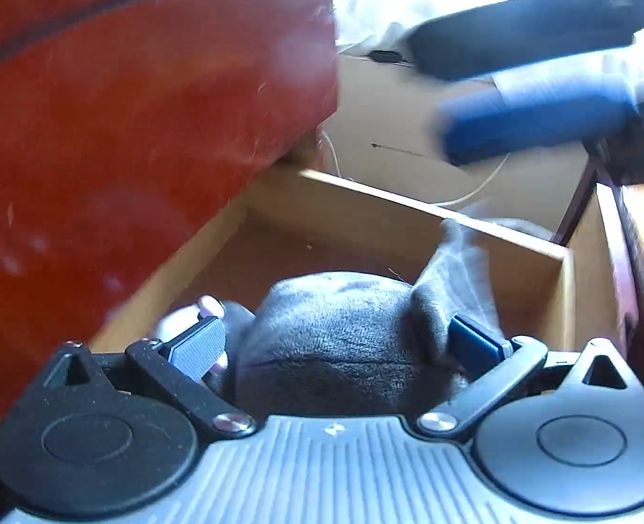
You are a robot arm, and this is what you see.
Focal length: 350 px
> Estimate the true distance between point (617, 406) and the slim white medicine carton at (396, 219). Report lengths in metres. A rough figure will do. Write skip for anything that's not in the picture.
skip
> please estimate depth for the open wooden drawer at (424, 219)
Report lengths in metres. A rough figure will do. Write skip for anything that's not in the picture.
About 0.36m
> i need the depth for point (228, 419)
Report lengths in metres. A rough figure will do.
About 0.07m
